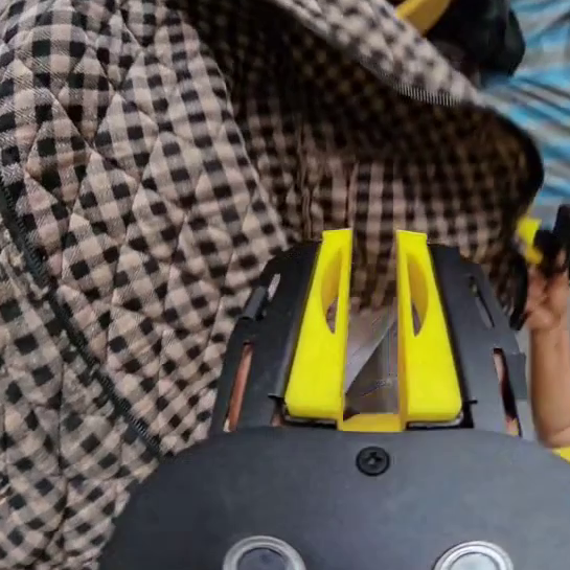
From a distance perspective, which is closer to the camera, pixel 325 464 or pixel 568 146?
pixel 325 464

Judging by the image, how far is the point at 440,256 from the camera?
3.71 inches

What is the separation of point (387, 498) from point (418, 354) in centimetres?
3.9

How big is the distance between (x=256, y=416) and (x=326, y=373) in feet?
0.067

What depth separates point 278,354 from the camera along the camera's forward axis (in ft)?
0.260

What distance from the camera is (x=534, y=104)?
1.850ft

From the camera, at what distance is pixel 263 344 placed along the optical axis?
8.3 centimetres

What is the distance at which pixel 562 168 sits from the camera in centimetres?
59.3

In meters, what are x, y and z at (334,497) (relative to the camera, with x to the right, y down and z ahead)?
(0.006, 0.040, 0.047)

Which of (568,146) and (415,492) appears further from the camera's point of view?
(568,146)

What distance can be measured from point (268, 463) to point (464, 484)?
0.123 ft

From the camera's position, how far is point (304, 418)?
0.069m

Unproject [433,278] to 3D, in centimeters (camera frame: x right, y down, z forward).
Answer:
(4.9, -0.1, 8.9)

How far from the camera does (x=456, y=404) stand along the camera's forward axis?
5.9 centimetres

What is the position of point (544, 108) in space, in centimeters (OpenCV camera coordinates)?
(78.3, -54.1, 54.9)

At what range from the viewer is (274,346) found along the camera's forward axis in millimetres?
81

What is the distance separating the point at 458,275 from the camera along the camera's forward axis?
0.086m

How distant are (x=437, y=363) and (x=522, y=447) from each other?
3.1 cm

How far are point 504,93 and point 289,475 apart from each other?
1.086 meters

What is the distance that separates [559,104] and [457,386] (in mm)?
1067
